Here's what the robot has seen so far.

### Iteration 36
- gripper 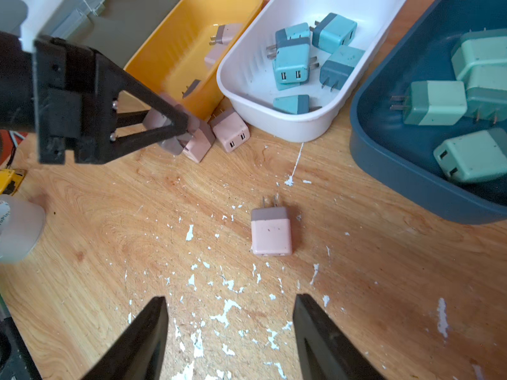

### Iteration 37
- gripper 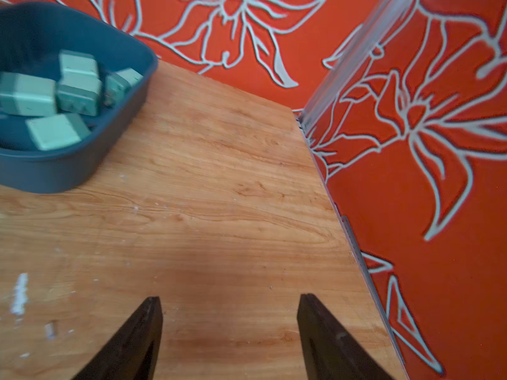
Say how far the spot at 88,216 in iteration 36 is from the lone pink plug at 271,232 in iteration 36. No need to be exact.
29 centimeters.

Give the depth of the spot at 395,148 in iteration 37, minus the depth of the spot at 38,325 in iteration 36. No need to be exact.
13 centimeters.

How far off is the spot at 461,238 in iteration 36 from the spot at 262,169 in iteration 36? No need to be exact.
20 centimeters.

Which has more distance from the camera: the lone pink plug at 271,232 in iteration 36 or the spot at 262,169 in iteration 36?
The spot at 262,169 in iteration 36.

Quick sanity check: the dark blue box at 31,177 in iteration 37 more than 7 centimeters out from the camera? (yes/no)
Yes.

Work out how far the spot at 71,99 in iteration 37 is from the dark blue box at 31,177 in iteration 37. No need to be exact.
12 centimeters.

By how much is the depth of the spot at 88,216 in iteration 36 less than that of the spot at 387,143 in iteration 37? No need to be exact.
9 centimeters.

